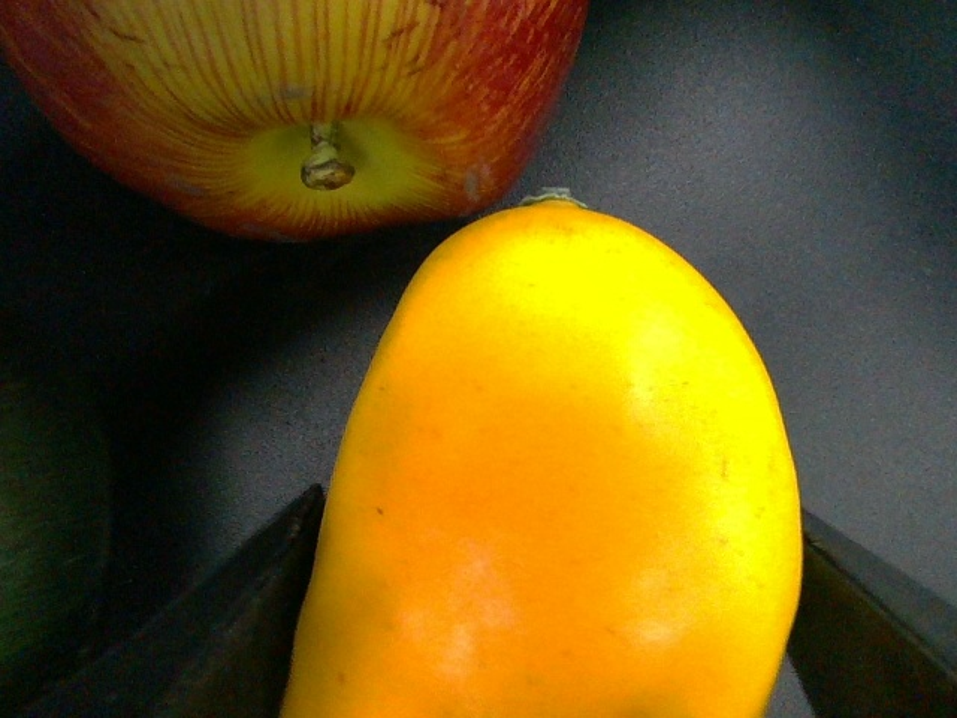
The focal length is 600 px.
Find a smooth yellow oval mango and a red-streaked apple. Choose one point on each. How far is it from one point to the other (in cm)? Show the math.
Smooth yellow oval mango: pixel (554, 480), depth ≈ 6.6 cm
Red-streaked apple: pixel (283, 105), depth ≈ 6.2 cm
Offset in the image plane ≈ 4.9 cm
Depth offset = 6.6 - 6.2 = 0.4 cm
Total distance = √(offset in the image plane² + depth offset²) = √(4.9² + 0.4²) = 4.9 cm
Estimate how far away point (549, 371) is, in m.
0.068
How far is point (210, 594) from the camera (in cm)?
7.1
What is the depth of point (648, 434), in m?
0.067
